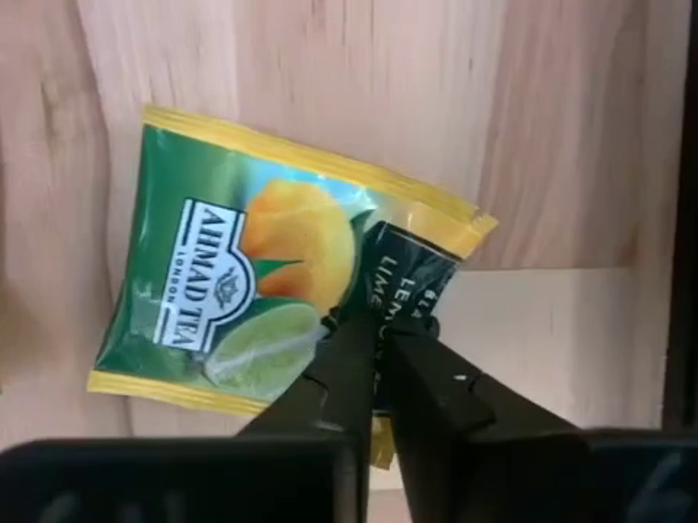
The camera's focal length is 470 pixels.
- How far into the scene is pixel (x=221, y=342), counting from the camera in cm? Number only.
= 10.5
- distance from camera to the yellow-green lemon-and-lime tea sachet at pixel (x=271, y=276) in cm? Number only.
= 10.1
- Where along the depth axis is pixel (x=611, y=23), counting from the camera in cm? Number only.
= 9.8
